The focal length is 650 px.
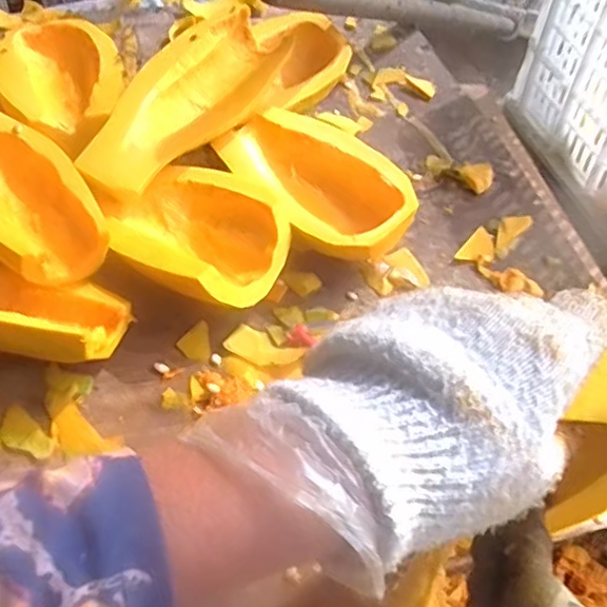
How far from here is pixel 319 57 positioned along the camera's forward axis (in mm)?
746

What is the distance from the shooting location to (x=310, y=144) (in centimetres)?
62.2

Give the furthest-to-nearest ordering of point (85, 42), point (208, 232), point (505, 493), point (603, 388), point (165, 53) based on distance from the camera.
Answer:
point (85, 42) > point (165, 53) > point (208, 232) > point (603, 388) > point (505, 493)

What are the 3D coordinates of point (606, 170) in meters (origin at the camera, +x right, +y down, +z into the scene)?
(0.337, -0.148, 0.721)

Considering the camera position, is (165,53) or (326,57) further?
(326,57)

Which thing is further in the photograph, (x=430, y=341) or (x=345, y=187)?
(x=345, y=187)

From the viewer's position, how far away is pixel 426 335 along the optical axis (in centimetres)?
22.3

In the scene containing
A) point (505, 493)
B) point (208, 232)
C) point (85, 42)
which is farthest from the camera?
point (85, 42)

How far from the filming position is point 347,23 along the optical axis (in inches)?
34.80

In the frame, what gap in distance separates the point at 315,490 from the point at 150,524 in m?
0.05

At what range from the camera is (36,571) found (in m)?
0.17

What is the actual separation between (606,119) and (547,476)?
604 mm

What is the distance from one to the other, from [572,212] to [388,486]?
27.43 inches

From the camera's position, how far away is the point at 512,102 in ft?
2.84

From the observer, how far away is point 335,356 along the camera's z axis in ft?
0.78

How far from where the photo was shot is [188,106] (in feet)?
2.14

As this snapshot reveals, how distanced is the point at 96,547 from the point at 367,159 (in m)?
0.47

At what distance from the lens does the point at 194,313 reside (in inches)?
21.16

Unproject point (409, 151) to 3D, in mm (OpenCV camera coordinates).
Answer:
(116, -167, 710)

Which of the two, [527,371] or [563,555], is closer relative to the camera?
[527,371]

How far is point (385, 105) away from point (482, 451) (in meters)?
0.62

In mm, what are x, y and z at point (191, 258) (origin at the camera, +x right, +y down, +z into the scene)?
(-88, -35, 510)
